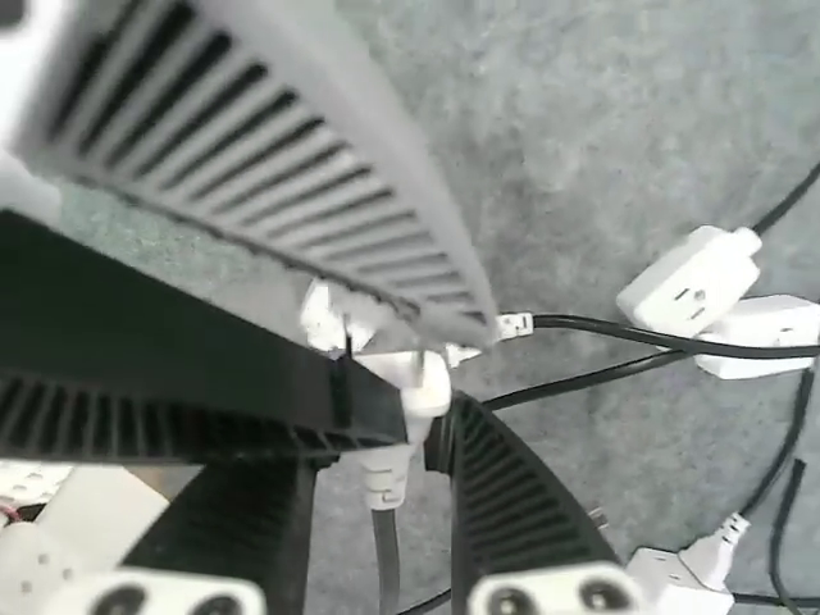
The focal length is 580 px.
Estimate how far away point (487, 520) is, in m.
0.09
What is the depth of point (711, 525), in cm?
30.7
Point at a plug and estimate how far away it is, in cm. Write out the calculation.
Pixel: (696, 282)
Edges: (643, 325), (754, 234)
Apparent size = √((754 - 643)² + (325 - 234)²) = 144 px
Physical size ≈ 5.8 cm
Depth = focal length × physical size / apparent size = 580 × 5.8 / 144 = 23.4 cm
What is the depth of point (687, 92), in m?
0.23
